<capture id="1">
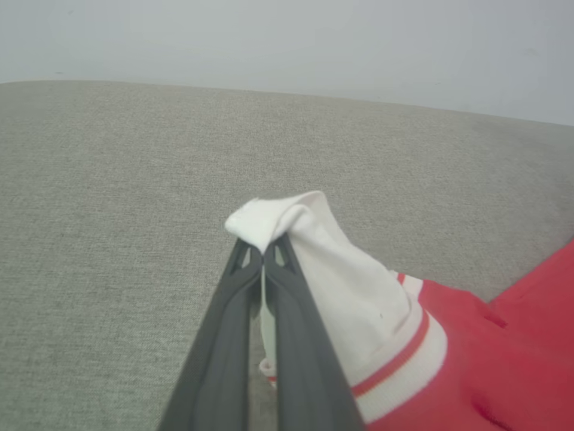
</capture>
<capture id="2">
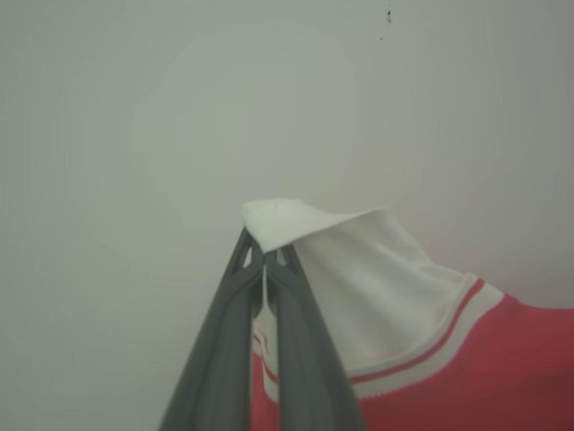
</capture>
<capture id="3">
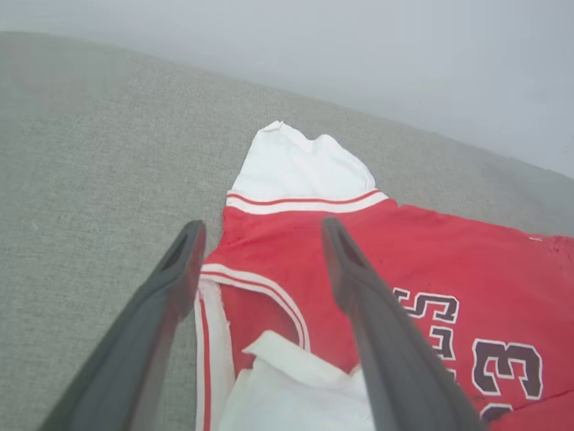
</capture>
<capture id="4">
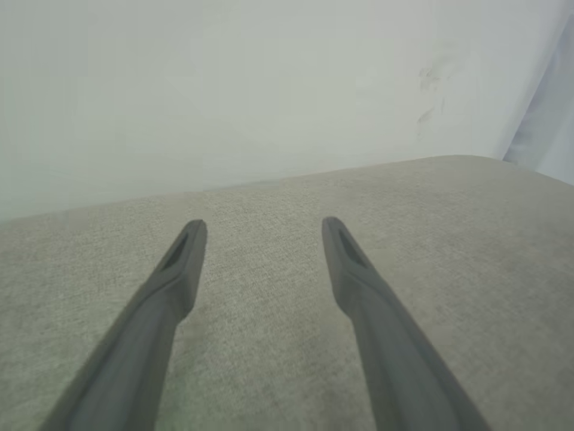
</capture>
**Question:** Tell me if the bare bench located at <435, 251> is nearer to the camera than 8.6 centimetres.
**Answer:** No.

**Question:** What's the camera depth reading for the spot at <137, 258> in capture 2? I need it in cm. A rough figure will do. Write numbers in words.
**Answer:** Twenty-eight centimetres.

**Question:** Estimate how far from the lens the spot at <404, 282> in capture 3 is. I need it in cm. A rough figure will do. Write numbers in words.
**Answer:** Twenty-seven centimetres.

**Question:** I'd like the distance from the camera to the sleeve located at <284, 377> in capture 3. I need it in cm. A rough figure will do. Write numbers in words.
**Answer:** Eighteen centimetres.

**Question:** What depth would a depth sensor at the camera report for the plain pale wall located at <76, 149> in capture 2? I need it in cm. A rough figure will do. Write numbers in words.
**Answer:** Twenty-seven centimetres.

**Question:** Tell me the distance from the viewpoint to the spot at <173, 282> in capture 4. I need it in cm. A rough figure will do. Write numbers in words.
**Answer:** Eight centimetres.

